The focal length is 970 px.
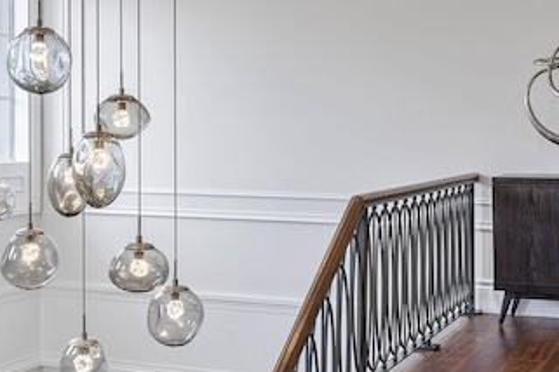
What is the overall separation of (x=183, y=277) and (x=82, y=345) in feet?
10.7

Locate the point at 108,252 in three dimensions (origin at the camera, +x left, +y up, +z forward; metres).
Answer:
(1.16, -0.45, 6.69)

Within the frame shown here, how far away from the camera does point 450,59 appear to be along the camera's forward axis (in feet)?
18.7

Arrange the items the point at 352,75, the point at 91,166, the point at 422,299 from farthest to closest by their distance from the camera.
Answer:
the point at 352,75 → the point at 422,299 → the point at 91,166

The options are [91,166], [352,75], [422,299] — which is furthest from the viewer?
[352,75]

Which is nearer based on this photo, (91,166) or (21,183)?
(91,166)

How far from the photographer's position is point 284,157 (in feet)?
20.1

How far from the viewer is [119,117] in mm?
3105

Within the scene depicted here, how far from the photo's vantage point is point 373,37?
587cm

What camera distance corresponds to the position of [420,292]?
16.2ft

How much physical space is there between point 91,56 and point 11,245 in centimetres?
395

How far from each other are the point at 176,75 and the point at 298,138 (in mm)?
962

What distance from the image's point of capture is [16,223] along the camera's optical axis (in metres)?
6.60

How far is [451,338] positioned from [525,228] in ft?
2.38

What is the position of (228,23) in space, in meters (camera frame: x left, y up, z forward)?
(0.33, 1.05, 6.24)

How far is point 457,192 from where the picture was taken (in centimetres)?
534

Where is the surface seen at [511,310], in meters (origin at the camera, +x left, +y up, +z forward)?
(-1.34, -0.72, 5.57)

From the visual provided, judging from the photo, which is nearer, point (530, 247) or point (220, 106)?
point (530, 247)

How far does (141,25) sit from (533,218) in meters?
2.95

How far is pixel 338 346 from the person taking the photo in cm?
389

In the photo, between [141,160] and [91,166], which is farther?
[141,160]

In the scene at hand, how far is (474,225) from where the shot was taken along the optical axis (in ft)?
18.3

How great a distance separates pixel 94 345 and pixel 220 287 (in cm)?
308
